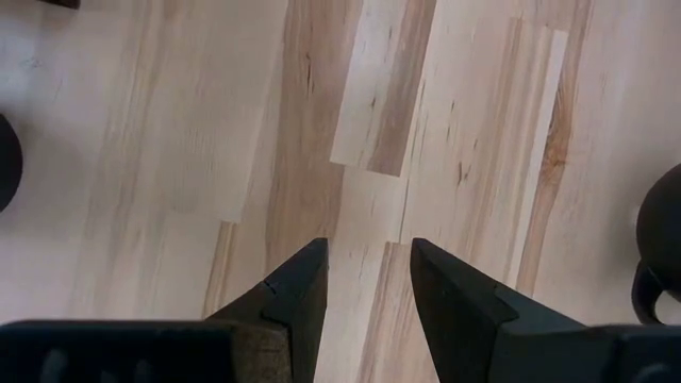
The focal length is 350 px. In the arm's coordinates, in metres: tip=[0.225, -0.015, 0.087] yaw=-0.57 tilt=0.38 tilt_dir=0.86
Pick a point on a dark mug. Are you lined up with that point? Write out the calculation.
Dark mug: at (658, 227)
Going straight down, the gripper lands at: (351, 230)
Gap right in the image ~ 0.170 m
Gap up in the image ~ 0.003 m
Image right, in the arm's axes = (cos(yaw), sin(yaw)) = (cos(-0.57), sin(-0.57)) = (0.842, -0.540)
Image up, in the arm's axes = (-sin(yaw), cos(yaw)) = (0.540, 0.842)
Move = gap right * image right + gap up * image up = 0.170 * (0.842, -0.540) + 0.003 * (0.540, 0.842) = (0.145, -0.089) m
New position = tip + move = (0.225, -0.015) + (0.145, -0.089) = (0.370, -0.104) m
Length of the move = sqrt(0.145**2 + (-0.089)**2) = 0.170 m
Lined up (within 0.02 m)? 0.170 >= 0.02, so no
